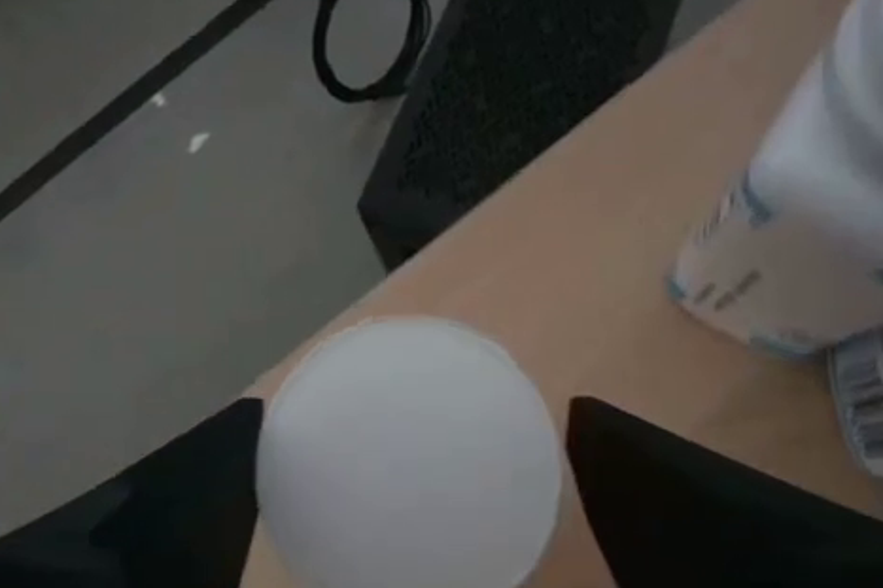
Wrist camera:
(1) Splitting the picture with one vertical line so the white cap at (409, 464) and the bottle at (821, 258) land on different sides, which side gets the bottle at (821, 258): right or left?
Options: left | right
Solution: right
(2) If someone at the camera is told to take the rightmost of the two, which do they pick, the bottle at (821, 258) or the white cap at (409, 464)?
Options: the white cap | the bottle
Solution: the bottle
